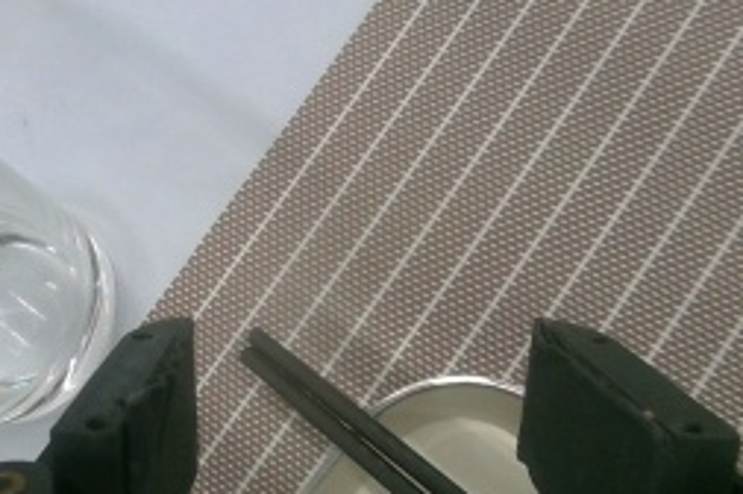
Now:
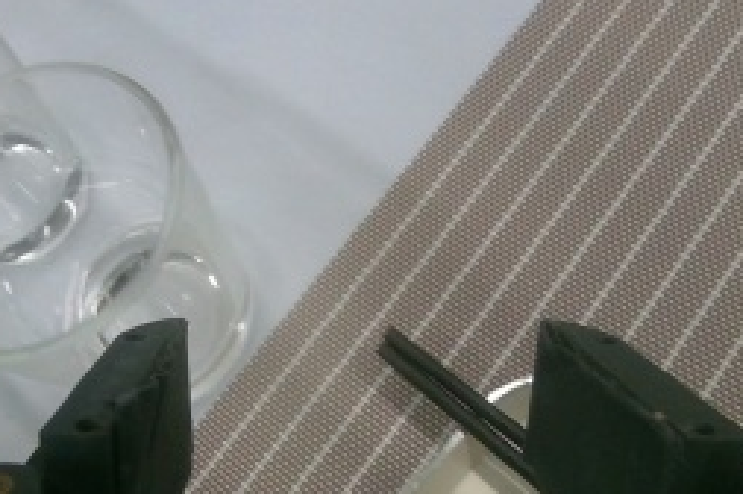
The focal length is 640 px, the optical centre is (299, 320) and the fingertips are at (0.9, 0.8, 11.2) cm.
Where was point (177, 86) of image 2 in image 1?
[22, 27]
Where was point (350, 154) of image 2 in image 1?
[225, 104]
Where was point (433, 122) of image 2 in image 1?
[322, 59]
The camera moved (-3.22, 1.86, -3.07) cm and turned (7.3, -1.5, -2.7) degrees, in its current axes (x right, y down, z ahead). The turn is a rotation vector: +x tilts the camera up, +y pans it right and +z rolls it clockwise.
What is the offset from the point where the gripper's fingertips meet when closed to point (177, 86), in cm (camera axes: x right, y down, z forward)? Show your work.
Same point in image 1: (22, 27)
Lens distortion: small
Corrected for the turn = (22, 27) rotated by (-7.3, 1.5, 2.7) degrees = (66, 112)
Parallax in x = 66 − 177 = -111 px
Pixels from centre = 66 − 299 = -233 px
Depth = (focal length × move right − pixels from centre × move ahead) ÷ parallax = (640 × (-3.22) − (-233) × (-3.07)) ÷ (-111) = (-2060.8 − 715.31) ÷ (-111) = -2776.11 ÷ (-111) = 25.0 cm
Right of the camera = (x − centre x) × depth ÷ focal length = (177 − 299) × 25.0 ÷ 640 = -4.8 cm
Down from the camera = (y − centre y) × depth ÷ focal length = (86 − 320) × 25.0 ÷ 640 = -9.1 cm
From the fingertips = (right, down, depth) − fingertips = (-4.8, -9.1, 25.0) − (0.9, 0.8, 11.2) = (-5.7, -9.9, 13.8) cm
Between the fingers? no
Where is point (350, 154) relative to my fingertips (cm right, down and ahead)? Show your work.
Same point in image 1: (225, 104)
Lens distortion: small
Corrected for the turn = (225, 104) rotated by (-7.3, 1.5, 2.7) degrees = (252, 189)
Parallax in x = 252 − 350 = -98 px
Pixels from centre = 252 − 299 = -47 px
Depth = (focal length × move right − pixels from centre × move ahead) ÷ parallax = (640 × (-3.22) − (-47) × (-3.07)) ÷ (-98) = (-2060.8 − 144.29) ÷ (-98) = -2205.09 ÷ (-98) = 22.5 cm
Right of the camera = (x − centre x) × depth ÷ focal length = (350 − 299) × 22.5 ÷ 640 = 1.8 cm
Down from the camera = (y − centre y) × depth ÷ focal length = (154 − 320) × 22.5 ÷ 640 = -5.8 cm
From the fingertips = (right, down, depth) − fingertips = (1.8, -5.8, 22.5) − (0.9, 0.8, 11.2) = (0.9, -6.6, 11.3) cm
Between the fingers? no
